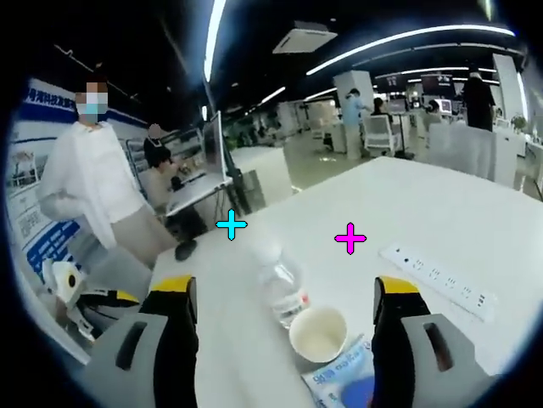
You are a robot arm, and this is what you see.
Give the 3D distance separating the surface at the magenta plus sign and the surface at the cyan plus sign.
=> approx. 42.7cm
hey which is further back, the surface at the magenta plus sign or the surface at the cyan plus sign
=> the surface at the cyan plus sign
